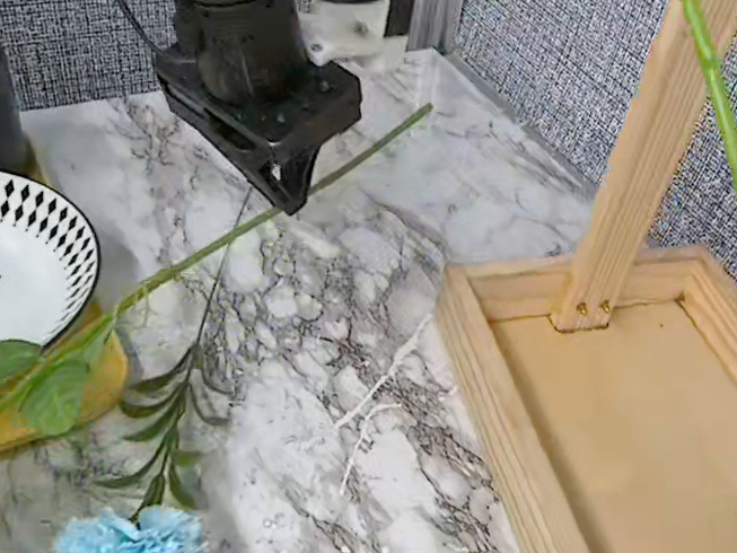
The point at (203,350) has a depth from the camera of 564 millimeters.
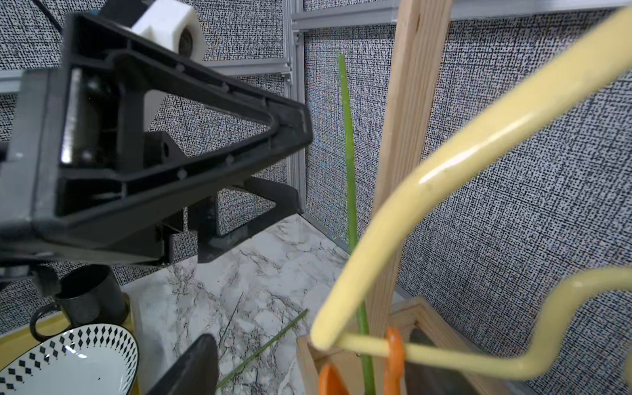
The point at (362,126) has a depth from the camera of 585 millimeters.
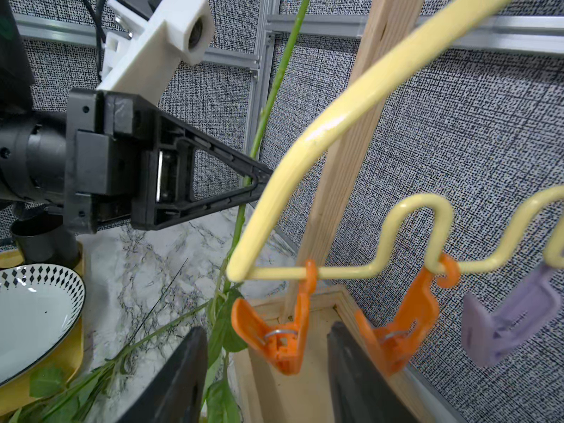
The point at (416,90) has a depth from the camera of 393 millimeters.
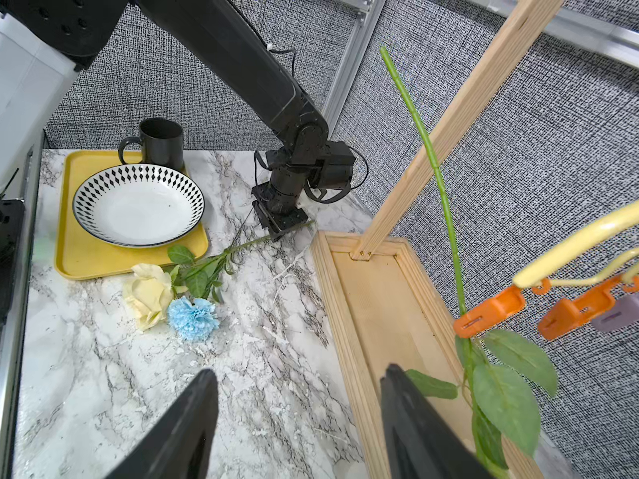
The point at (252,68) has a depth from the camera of 277 millimeters.
